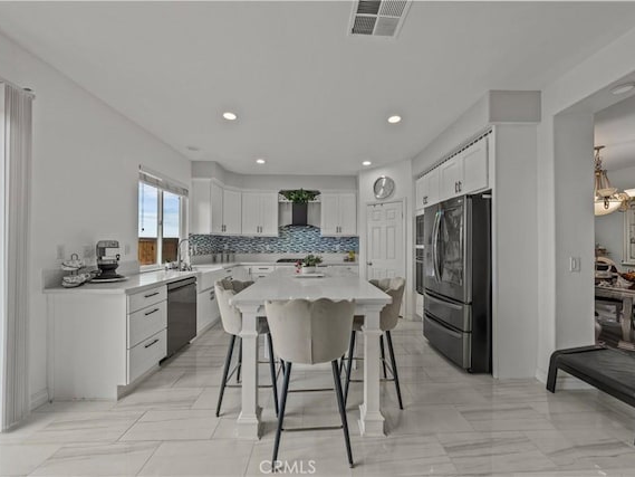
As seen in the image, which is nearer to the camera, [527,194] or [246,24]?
[246,24]

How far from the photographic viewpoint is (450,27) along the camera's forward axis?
2.12 metres

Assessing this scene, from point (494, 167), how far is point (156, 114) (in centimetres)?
335

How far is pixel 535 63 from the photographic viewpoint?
256cm

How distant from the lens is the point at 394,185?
5.65m

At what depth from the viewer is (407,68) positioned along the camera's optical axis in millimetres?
2638

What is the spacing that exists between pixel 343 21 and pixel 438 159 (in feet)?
8.62

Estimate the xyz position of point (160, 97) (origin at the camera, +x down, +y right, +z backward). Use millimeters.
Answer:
(-1293, -1444, -3223)

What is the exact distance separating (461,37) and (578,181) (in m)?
1.63

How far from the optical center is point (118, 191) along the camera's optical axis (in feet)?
12.0

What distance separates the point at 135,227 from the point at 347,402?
3.03 metres

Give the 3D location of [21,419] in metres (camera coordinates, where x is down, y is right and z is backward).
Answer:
(1.21, -1.97, -2.36)

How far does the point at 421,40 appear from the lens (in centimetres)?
227

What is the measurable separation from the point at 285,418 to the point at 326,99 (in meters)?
2.68

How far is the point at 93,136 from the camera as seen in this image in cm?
321

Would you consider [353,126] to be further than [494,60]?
Yes

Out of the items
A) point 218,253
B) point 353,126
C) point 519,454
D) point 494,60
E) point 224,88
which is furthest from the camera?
point 218,253

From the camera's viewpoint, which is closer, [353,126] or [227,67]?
[227,67]

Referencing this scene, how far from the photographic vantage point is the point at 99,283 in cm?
298

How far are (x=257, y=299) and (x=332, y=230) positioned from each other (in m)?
4.74

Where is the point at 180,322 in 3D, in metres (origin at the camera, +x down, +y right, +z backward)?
(0.90, -1.48, -3.79)

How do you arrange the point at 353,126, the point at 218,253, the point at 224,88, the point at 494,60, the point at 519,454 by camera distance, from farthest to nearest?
the point at 218,253
the point at 353,126
the point at 224,88
the point at 494,60
the point at 519,454

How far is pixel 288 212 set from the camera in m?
6.96
